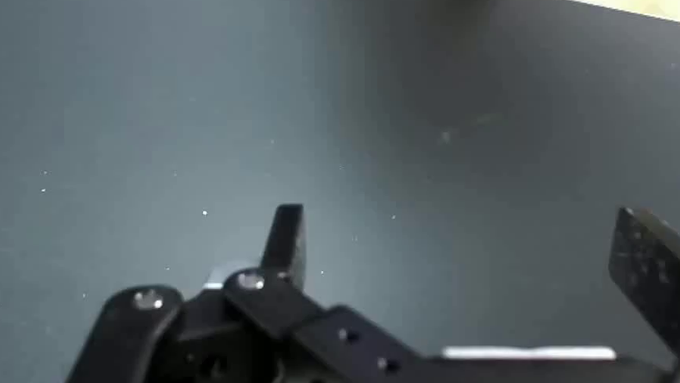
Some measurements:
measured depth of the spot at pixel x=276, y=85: 43 centimetres
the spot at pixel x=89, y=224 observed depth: 44 centimetres
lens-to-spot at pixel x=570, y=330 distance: 46 centimetres
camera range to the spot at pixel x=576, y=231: 45 centimetres
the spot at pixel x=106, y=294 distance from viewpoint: 45 centimetres
